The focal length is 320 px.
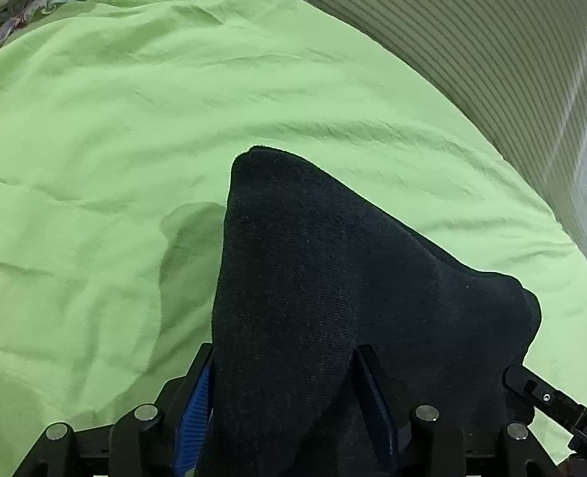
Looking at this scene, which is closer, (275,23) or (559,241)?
(275,23)

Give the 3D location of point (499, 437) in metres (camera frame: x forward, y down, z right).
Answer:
(0.058, 0.051, 0.055)

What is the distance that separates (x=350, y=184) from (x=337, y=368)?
6.45 inches

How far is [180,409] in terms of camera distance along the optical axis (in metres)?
0.071

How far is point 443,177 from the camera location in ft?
1.011

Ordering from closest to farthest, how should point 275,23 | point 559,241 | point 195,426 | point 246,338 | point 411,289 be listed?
point 195,426, point 246,338, point 411,289, point 275,23, point 559,241

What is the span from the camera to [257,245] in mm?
112

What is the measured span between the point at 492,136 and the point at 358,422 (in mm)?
453

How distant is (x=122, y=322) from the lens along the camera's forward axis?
13.4 cm

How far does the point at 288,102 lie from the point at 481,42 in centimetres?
26.8

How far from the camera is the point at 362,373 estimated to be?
98mm

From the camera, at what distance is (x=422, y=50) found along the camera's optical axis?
0.311 meters

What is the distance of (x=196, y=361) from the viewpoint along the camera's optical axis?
0.098m

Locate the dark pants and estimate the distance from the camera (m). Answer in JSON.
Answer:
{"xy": [319, 315], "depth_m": 0.106}

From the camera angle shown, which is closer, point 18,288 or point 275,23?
point 18,288

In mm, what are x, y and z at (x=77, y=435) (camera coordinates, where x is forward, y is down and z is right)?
(59, 52, -59)

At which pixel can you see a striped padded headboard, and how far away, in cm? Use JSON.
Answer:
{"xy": [474, 35], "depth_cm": 27.3}

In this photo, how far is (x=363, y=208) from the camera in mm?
135

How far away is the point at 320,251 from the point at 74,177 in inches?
5.41
